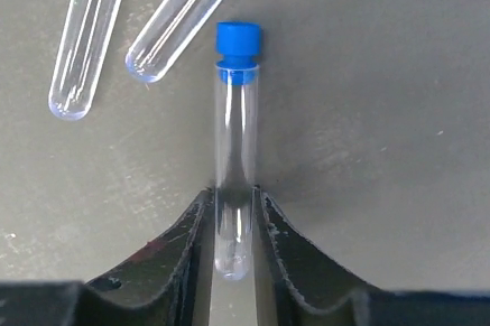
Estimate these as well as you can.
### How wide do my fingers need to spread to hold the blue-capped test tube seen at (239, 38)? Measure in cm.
1.3 cm

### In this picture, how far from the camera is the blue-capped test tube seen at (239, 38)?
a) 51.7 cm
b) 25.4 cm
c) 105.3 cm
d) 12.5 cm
d

